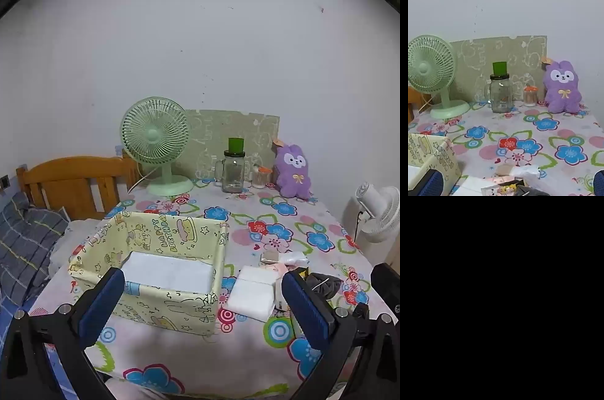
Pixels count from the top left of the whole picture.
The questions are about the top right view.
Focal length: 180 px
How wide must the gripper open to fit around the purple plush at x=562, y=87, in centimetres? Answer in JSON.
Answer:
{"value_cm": 12.5}
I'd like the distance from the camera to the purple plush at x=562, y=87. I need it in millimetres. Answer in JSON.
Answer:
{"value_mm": 645}
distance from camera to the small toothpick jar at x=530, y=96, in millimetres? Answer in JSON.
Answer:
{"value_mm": 711}
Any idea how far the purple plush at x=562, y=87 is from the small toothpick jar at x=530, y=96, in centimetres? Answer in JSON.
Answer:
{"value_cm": 13.4}
